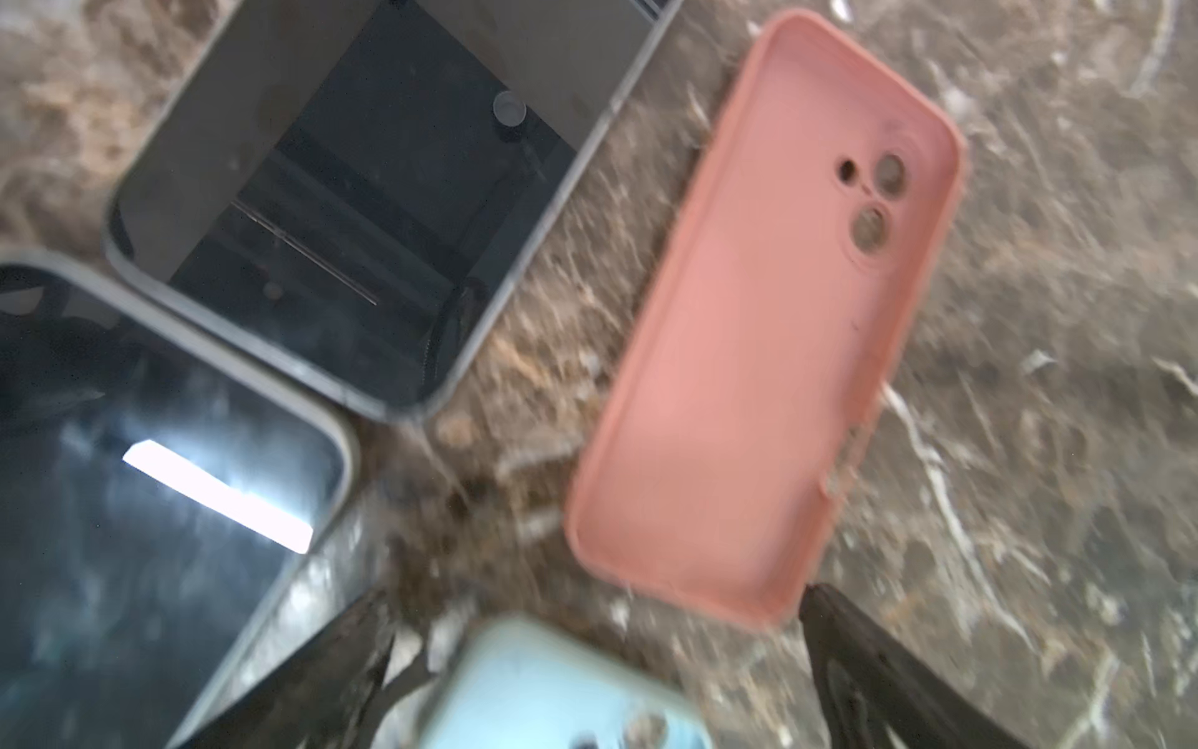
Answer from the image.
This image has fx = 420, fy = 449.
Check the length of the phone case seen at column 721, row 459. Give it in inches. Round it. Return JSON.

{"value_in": 6}

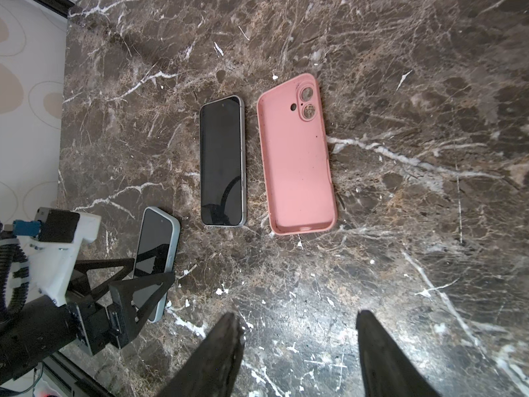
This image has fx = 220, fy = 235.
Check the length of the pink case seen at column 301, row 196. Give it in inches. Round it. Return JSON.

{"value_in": 6}

